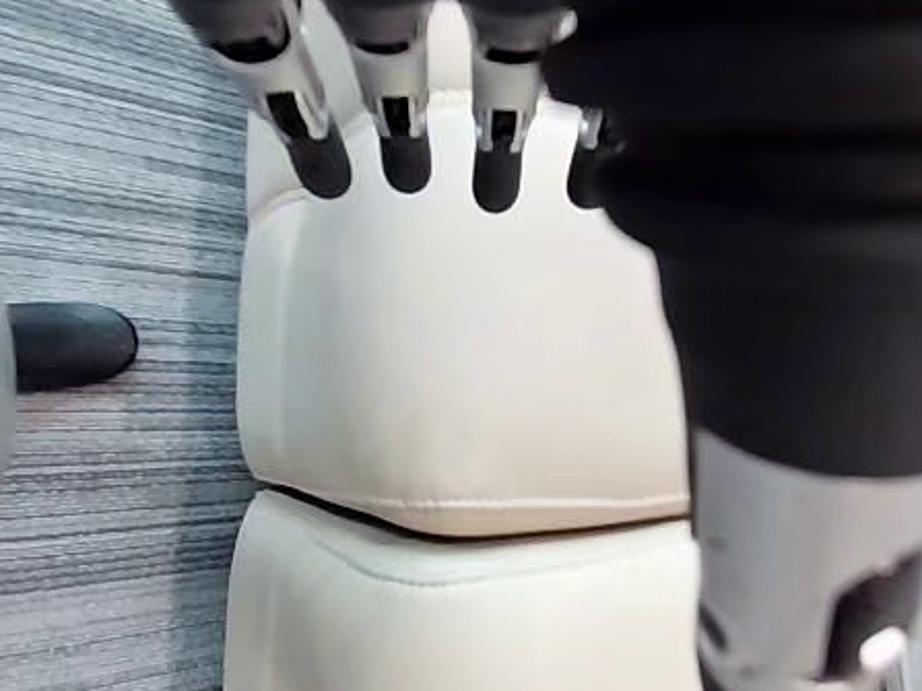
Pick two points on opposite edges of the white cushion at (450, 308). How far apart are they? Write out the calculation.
Real span ≈ 19.8 cm
Opposite edges: (431, 105), (471, 532)
Span in pixels = √((471 − 431)² + (532 − 105)²) = 429 px
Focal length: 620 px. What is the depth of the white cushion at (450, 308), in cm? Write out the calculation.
Distance = focal length × real span / span in pixels = 620 × 19.8 / 429 = 28.6 cm
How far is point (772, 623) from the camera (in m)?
0.07
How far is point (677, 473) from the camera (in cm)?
32.5
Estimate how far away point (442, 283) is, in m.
0.28
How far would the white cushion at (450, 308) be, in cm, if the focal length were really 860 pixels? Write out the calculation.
Distance = focal length × real span / span in pixels = 860 × 19.8 / 429 = 39.7 cm
